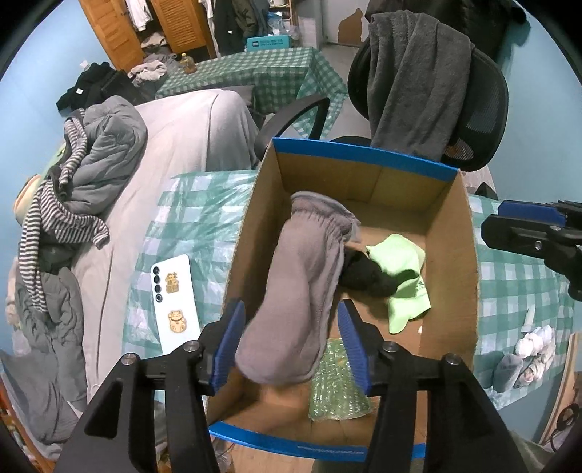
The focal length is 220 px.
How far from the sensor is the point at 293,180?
29.4cm

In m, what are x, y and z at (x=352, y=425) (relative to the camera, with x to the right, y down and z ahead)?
(0.071, 0.206, 0.186)

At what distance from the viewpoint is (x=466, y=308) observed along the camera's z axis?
0.529 ft

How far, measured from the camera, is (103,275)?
23.64 inches

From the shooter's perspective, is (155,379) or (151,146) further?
(151,146)

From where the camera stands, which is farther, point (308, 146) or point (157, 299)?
point (157, 299)

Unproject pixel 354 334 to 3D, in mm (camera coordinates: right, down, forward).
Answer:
(28, 38, 88)

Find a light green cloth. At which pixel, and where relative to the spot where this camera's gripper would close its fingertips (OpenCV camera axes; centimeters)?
(404, 277), offset (13.6, 0.3, 10.8)

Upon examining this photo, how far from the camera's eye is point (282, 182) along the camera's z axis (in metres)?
0.30

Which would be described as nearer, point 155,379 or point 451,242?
point 155,379

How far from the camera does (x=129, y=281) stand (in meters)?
0.59

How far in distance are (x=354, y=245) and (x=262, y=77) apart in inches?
53.00

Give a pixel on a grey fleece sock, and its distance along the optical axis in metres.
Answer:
(302, 287), 0.186 metres

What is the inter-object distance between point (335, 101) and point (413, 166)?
147.6 cm

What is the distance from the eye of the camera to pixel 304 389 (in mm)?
234

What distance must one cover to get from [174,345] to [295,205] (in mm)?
252

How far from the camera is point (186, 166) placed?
0.73 m

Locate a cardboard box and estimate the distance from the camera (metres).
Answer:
[451,255], 0.206 metres

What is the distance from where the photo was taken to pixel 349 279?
248mm

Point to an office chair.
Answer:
(486, 108)

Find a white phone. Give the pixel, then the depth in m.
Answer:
(175,298), 0.286 m

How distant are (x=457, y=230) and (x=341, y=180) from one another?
0.16 meters
